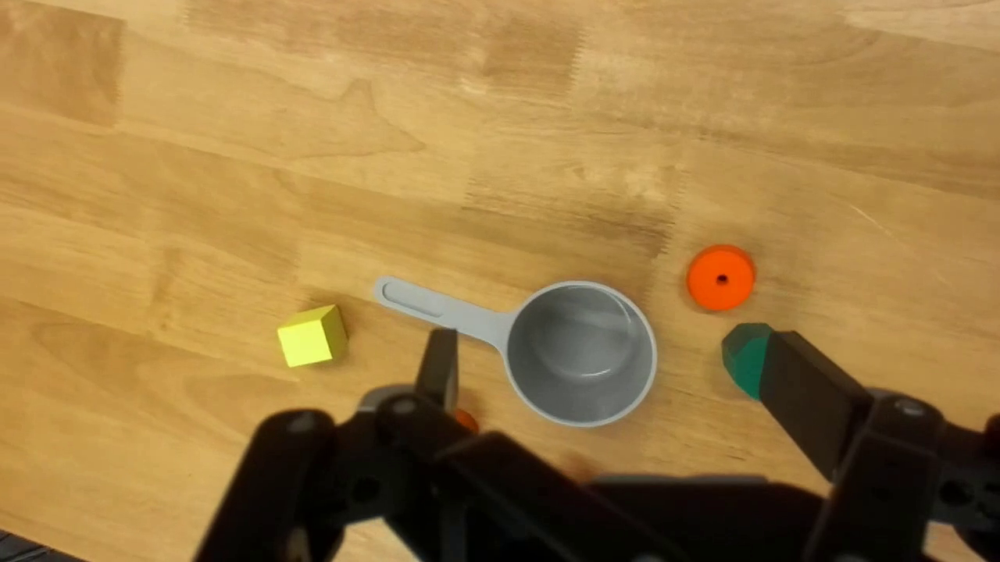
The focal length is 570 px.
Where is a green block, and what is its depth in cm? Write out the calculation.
Pixel: (744, 344)
Opposite edges: (738, 385), (750, 323)
Span in the image = √((750 − 738)² + (385 − 323)²) = 63 px
Physical span ≈ 3.9 cm
Distance from the camera = focal length × physical span / span in the image = 570 × 3.9 / 63 = 35.3 cm
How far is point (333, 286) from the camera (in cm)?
40.8
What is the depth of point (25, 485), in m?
0.494
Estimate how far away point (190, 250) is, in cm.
42.5
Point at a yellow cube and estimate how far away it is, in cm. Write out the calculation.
Pixel: (310, 334)
Opposite edges: (281, 344), (344, 329)
Span in the image = √((344 − 281)² + (344 − 329)²) = 65 px
Physical span ≈ 4.2 cm
Distance from the camera = focal length × physical span / span in the image = 570 × 4.2 / 65 = 36.8 cm
